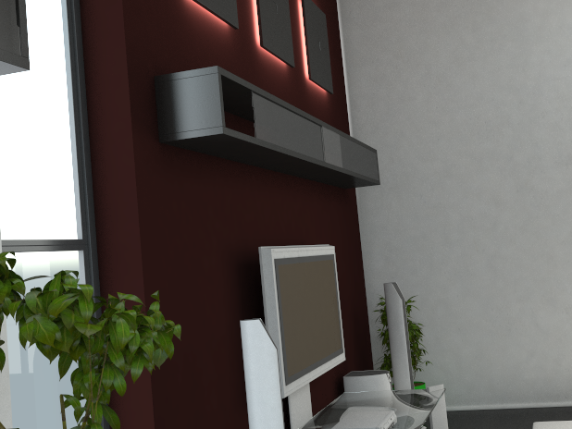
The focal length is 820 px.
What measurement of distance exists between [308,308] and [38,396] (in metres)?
2.18

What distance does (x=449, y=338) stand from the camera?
7.16 metres

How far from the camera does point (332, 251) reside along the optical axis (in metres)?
5.61

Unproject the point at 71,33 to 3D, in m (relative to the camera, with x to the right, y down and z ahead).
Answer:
(-0.90, -0.76, 3.42)

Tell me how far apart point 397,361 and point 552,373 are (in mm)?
1474

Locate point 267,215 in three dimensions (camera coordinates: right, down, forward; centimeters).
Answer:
(-11, 1, 497)

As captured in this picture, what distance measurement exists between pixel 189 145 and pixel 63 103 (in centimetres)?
67

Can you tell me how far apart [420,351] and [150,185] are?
415 cm

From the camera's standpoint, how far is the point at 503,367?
7018mm

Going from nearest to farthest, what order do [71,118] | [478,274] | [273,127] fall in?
[71,118]
[273,127]
[478,274]

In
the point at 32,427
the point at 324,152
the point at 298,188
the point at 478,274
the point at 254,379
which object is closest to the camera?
the point at 32,427

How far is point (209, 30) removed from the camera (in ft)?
14.3

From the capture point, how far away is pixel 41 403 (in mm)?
2981

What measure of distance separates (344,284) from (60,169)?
12.3 ft

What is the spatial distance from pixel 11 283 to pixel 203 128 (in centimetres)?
185

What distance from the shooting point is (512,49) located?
706 cm

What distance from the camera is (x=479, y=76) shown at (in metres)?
7.14

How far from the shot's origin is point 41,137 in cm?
314

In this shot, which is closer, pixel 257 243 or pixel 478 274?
pixel 257 243

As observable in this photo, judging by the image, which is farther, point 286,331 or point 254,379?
point 286,331

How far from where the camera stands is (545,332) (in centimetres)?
692

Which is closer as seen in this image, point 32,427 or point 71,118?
point 32,427

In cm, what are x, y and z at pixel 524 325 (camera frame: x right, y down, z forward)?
(202, 94, 698)
